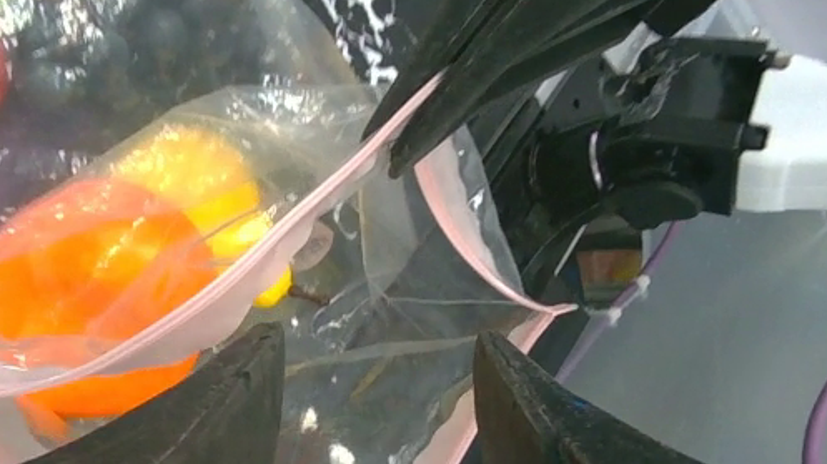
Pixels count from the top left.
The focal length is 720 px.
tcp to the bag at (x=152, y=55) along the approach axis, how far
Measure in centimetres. 13.4 cm
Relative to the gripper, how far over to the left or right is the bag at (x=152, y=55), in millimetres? 80 mm left
